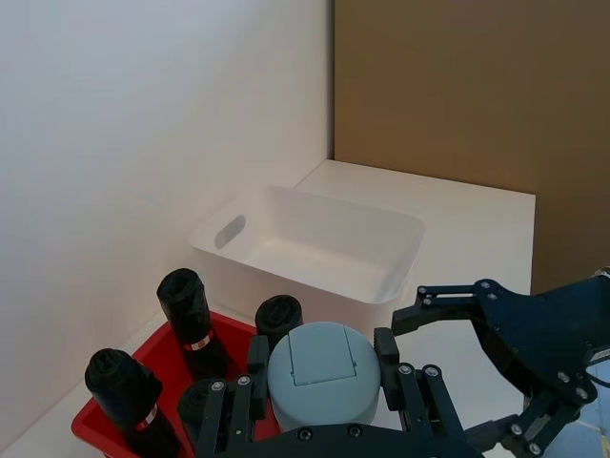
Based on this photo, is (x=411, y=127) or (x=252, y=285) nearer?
(x=252, y=285)

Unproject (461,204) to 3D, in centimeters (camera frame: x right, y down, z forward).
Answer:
(32.5, -4.0, 78.5)

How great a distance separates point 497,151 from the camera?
0.797 m

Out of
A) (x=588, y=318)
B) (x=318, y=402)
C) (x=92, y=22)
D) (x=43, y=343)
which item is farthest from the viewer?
(x=43, y=343)

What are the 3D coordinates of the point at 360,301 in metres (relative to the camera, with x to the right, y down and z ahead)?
(0.059, 0.085, 0.409)

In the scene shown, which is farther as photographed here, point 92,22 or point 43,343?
point 43,343

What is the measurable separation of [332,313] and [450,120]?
1.865 feet

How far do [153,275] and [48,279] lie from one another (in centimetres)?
15.4

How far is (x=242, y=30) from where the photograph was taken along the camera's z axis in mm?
593

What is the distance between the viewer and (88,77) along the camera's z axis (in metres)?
0.395

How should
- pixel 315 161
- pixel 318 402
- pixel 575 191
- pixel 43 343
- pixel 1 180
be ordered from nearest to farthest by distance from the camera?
pixel 318 402 → pixel 1 180 → pixel 43 343 → pixel 575 191 → pixel 315 161

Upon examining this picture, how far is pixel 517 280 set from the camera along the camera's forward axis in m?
0.591

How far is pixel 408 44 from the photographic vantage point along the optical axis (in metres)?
0.778

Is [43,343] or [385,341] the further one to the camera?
[43,343]

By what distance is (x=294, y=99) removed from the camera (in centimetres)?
78.2

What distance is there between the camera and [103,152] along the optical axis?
16.89 inches

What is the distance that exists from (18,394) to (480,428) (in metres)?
0.462

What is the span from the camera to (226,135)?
0.618 m

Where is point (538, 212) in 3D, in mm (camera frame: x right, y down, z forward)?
(507, -25, 817)

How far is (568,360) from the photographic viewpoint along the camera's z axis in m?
0.204

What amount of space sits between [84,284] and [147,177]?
152 mm

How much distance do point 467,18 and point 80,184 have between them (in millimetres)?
720
